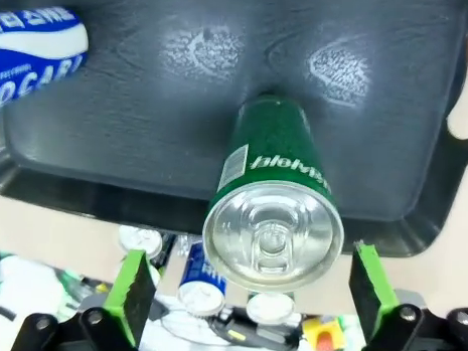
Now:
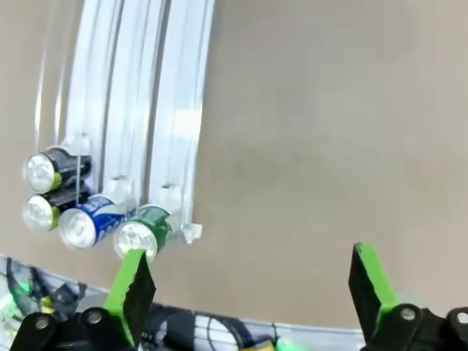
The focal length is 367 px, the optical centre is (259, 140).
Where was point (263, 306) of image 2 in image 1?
[350, 304]
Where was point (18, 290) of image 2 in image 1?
[67, 277]
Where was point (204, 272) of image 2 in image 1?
hidden
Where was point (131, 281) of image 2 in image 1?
on the gripper
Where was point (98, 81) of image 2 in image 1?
hidden
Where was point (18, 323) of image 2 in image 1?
[72, 310]
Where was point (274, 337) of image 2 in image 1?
hidden
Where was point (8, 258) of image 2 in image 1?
hidden
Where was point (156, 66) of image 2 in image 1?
hidden
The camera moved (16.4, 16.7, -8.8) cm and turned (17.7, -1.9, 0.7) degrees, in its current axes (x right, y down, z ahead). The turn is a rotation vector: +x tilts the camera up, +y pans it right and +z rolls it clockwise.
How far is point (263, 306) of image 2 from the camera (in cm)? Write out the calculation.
In image 1: (350, 304)
Lens distortion: too large to triangulate
Estimated depth ≈ 52.3 cm
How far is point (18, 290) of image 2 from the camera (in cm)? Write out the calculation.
In image 1: (67, 277)
Lens distortion: too large to triangulate
Estimated depth ≈ 68.9 cm
